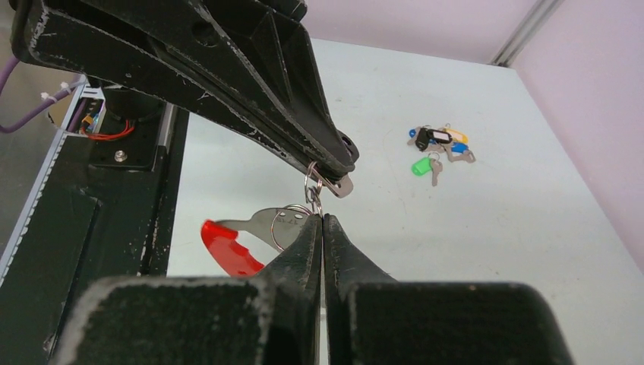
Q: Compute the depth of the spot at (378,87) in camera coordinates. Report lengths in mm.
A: The camera is 616 millimetres from the spot at (378,87).
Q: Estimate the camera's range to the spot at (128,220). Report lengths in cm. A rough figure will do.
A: Close to 37 centimetres.
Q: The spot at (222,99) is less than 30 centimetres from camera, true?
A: Yes.
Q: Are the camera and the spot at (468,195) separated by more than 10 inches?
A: Yes.
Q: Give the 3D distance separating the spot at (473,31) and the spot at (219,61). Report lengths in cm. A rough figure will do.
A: Approximately 80 centimetres.
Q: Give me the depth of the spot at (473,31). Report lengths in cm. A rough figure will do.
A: Roughly 75 centimetres.
